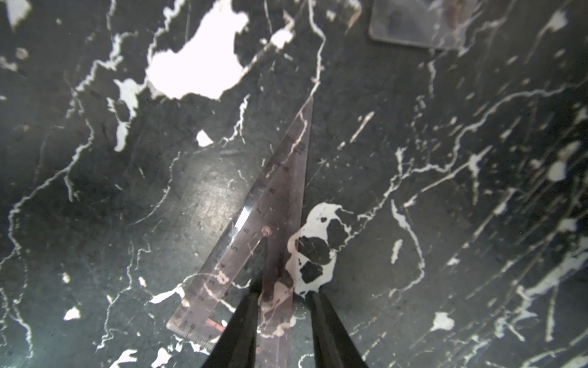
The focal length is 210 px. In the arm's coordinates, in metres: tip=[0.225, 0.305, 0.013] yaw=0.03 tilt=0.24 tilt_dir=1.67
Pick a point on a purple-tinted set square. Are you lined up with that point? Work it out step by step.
Purple-tinted set square: at (280, 197)
Going straight down, the gripper lands at: (287, 300)
Offset right in the picture: about -0.004 m
Offset up in the picture: about 0.047 m
Picture right, in the arm's axes = (cos(yaw), sin(yaw)) = (cos(0.03), sin(0.03)) = (1.000, 0.030)
Picture up, in the arm's axes = (-sin(yaw), cos(yaw)) = (-0.030, 1.000)
Move = offset right * picture right + offset up * picture up = -0.004 * (1.000, 0.030) + 0.047 * (-0.030, 1.000) = (-0.005, 0.047) m
Goal = tip + move = (0.225, 0.305) + (-0.005, 0.047) = (0.220, 0.352) m
Length of the move = sqrt((-0.005)^2 + 0.047^2) = 0.047 m
Lined up (within 0.02 m)? 0.047 >= 0.02, so no
